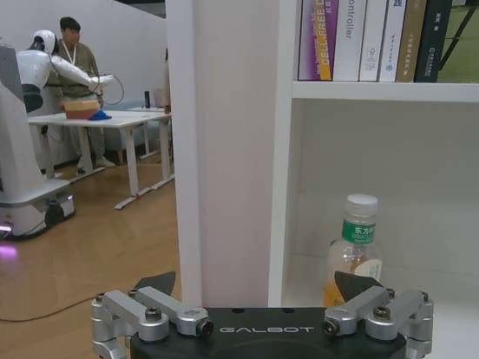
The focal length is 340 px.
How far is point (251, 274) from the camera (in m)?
0.779
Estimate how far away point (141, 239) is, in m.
2.395
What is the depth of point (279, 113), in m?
0.392
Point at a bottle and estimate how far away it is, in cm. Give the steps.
Pixel: (353, 253)
Edge pixels: (329, 248), (379, 253)
Apparent size = sqrt((379 - 329)^2 + (253 - 248)^2) = 50 px
Actual size ≈ 6.4 cm
Distance = focal length * actual size / apparent size = 340 * 6.4 / 50 = 43.5 cm
